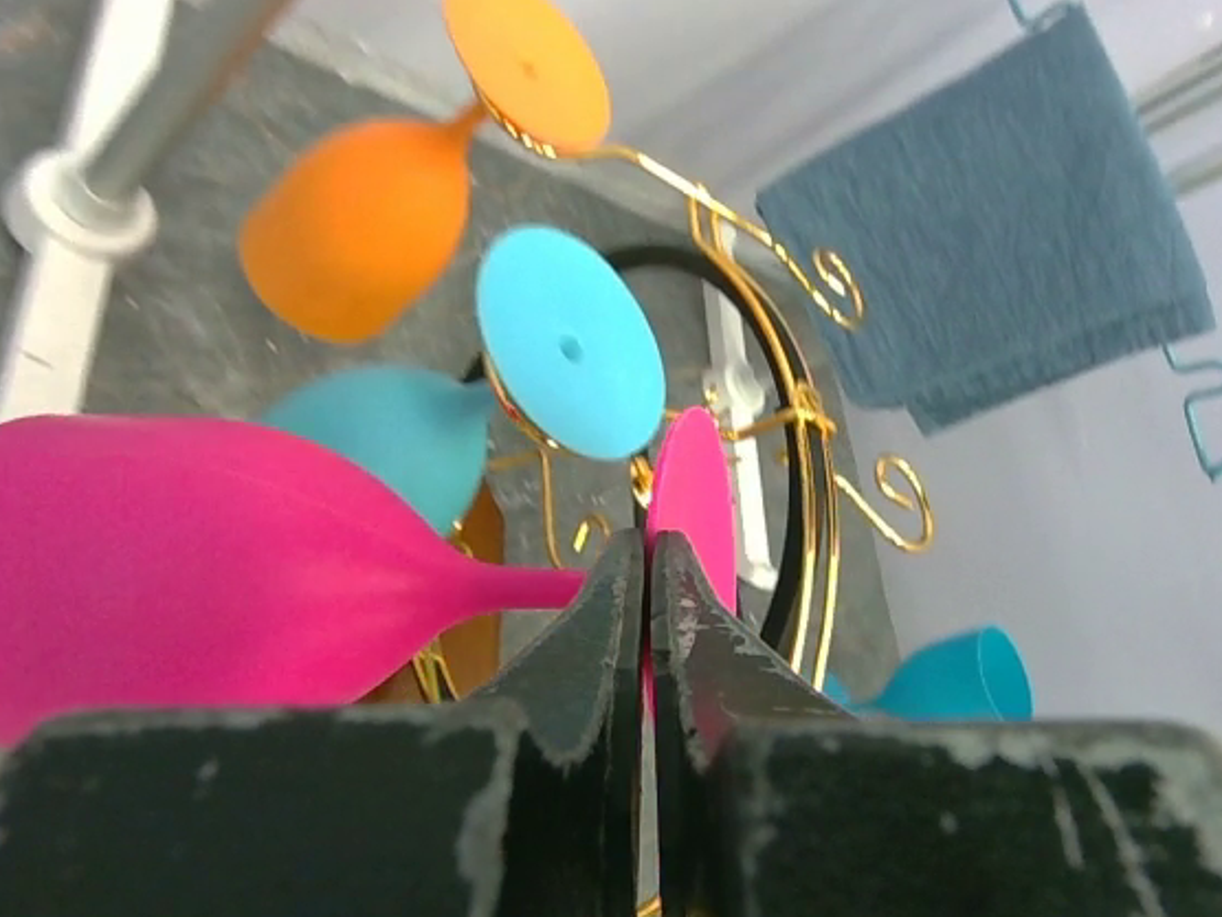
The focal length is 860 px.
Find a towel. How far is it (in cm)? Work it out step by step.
Pixel: (1003, 221)
Opposite edges: (918, 101), (1052, 384)
Size in the image = √((1052 − 918)² + (384 − 101)²) = 313 px
True size ≈ 20.5 cm
Distance from the camera = focal length × true size ÷ size in the image = 860 × 20.5 ÷ 313 = 56.3 cm
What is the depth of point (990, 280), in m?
0.561
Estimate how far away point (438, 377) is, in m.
0.300
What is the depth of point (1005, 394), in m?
0.613
